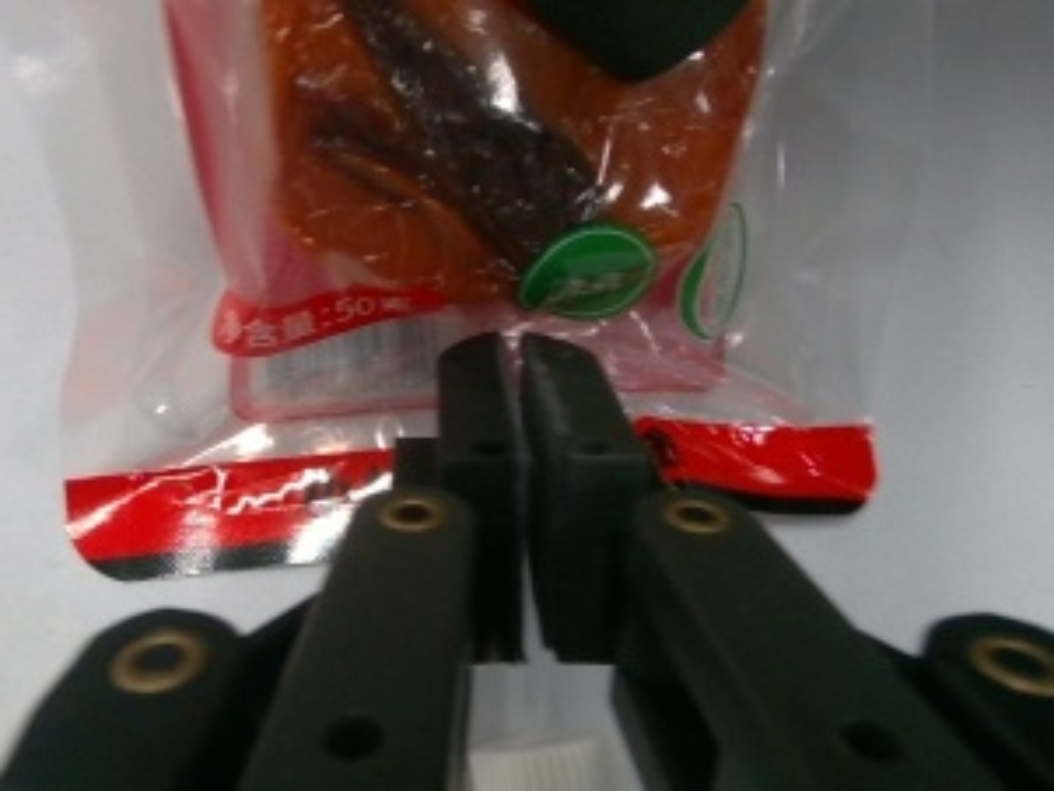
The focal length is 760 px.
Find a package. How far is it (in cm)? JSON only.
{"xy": [369, 183], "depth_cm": 9.4}
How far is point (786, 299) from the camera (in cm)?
12.2
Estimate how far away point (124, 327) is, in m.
0.118
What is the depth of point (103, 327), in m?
0.118
